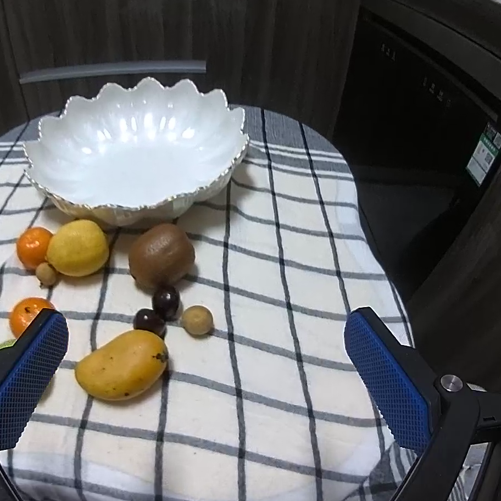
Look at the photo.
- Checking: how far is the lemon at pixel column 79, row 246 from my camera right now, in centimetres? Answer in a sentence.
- The z-distance from the camera to the lemon at pixel column 79, row 246 is 30.0 cm.
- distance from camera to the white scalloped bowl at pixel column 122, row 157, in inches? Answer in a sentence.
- The white scalloped bowl at pixel column 122, row 157 lies at roughly 18.3 in from the camera.
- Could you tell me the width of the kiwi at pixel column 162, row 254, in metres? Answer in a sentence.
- Measured across, the kiwi at pixel column 162, row 254 comes to 0.061 m.
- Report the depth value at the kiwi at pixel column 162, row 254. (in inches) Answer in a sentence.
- From the viewpoint of this photo, the kiwi at pixel column 162, row 254 is 11.8 in away.
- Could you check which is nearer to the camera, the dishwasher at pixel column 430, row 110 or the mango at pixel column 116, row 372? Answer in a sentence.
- Between the dishwasher at pixel column 430, row 110 and the mango at pixel column 116, row 372, the lens is nearest to the mango.
